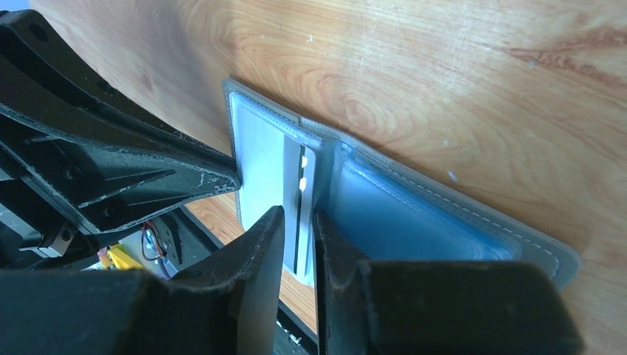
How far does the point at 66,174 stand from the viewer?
6.06 inches

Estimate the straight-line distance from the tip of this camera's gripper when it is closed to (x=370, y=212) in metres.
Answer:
0.039

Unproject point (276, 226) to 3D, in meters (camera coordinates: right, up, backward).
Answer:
(-0.014, -0.020, -0.127)

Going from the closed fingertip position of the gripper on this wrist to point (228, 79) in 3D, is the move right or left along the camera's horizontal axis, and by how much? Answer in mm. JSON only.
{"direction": "left", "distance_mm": 36}

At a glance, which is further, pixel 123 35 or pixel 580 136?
pixel 123 35

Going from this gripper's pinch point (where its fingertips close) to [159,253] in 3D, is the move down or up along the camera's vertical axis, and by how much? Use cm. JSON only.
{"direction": "down", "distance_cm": 8.4}

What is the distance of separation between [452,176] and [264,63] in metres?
0.093

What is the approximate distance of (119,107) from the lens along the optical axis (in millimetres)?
155

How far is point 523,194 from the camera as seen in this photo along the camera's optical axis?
3.48 inches

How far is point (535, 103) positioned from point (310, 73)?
7.7 cm

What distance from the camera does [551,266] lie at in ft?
0.286

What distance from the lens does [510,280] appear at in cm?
3.3

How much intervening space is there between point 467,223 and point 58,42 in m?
0.190

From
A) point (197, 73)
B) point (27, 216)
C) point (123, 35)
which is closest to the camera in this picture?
point (27, 216)

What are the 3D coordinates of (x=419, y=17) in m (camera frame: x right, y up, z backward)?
(0.031, 0.045, -0.089)

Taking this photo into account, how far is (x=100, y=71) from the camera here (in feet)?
1.060

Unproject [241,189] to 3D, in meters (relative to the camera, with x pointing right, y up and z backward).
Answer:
(-0.041, -0.008, -0.188)

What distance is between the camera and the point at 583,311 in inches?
3.53

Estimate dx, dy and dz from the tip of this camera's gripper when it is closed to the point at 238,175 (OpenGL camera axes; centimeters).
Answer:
(-3.5, 1.8, -3.4)

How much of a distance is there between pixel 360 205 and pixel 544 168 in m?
0.062

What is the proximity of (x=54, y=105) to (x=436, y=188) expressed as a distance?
15.8 centimetres

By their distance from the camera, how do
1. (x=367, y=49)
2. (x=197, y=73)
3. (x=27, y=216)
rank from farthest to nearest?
(x=197, y=73) → (x=27, y=216) → (x=367, y=49)

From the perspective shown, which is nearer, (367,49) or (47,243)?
(367,49)

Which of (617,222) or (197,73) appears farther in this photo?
(197,73)

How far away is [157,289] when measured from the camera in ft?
0.124

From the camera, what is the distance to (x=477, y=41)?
0.267 ft

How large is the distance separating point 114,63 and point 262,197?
0.220 metres
